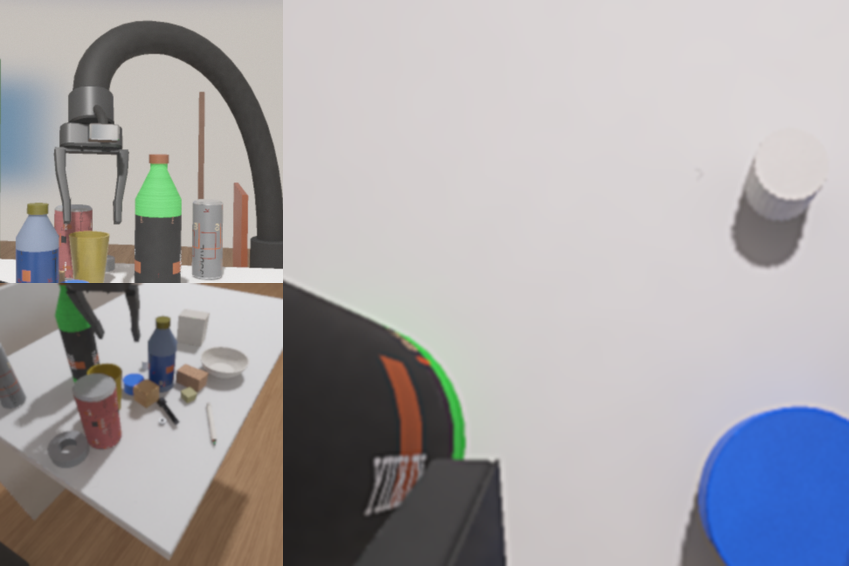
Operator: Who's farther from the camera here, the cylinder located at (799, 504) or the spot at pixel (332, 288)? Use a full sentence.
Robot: Of the pair the cylinder located at (799, 504) and the spot at pixel (332, 288), the one farther out is the spot at pixel (332, 288).
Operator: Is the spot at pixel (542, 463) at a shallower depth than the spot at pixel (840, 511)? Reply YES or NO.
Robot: NO
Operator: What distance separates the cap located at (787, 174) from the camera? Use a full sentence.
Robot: The cap located at (787, 174) sits 219 mm from the camera.
